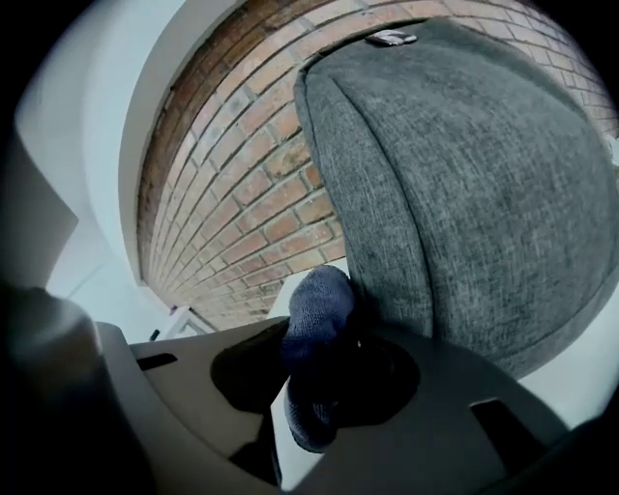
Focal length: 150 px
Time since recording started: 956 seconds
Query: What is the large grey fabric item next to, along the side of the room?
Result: A brick wall
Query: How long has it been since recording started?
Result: 956 seconds
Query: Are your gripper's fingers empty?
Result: No, they are holding a dark blue fabric item.
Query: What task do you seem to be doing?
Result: Handling a dark blue, sock-like item
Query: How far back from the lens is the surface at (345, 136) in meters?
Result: 0.077 m
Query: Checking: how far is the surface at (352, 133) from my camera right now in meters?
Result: 0.073 m
